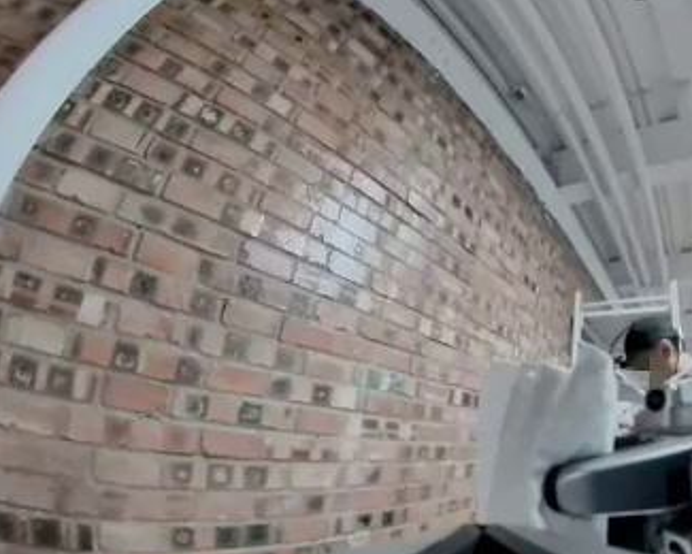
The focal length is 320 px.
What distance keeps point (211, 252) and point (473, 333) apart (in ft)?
2.697

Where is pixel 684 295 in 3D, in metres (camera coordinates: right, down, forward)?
(3.395, -0.063, 2.158)

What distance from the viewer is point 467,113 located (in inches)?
50.06

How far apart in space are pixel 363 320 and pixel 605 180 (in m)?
1.650

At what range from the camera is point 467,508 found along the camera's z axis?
2.760ft

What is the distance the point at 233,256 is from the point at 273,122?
33.4cm

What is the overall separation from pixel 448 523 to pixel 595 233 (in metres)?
2.597

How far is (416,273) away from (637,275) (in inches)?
92.65

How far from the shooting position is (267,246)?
28.46 inches

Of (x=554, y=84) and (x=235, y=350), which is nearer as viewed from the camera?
(x=235, y=350)

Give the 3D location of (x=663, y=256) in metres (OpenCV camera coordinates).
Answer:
(2.225, -0.316, 1.646)

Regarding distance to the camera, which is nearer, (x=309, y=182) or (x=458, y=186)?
(x=309, y=182)

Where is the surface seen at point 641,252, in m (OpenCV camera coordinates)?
(2.130, -0.334, 1.782)

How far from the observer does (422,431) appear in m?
0.821

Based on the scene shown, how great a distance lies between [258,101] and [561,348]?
169.2 cm

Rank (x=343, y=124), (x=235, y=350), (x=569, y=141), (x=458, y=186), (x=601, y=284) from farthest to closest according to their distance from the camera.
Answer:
(x=601, y=284) > (x=569, y=141) > (x=458, y=186) > (x=343, y=124) > (x=235, y=350)

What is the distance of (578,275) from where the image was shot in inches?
68.32

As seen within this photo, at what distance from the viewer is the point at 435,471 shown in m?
0.808

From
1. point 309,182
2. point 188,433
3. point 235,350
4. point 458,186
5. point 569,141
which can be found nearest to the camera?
point 188,433

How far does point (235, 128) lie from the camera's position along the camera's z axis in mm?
731

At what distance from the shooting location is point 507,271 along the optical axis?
123.7cm

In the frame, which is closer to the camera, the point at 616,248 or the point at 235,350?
the point at 235,350

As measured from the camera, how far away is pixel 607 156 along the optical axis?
1306 mm
